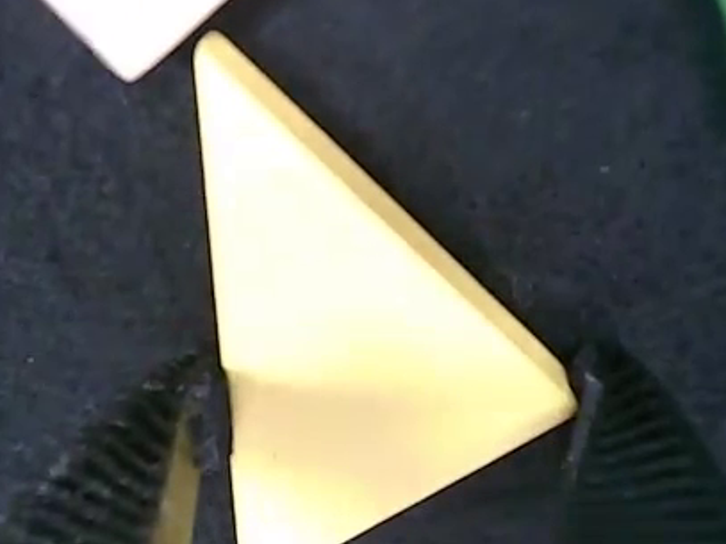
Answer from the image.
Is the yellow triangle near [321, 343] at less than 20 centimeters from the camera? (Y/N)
Y

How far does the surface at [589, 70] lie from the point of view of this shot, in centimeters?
9.5

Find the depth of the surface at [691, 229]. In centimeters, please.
10.6

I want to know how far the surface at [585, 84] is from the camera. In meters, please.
0.096

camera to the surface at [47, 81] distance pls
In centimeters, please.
9.9

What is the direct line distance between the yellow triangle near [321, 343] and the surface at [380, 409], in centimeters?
1.3

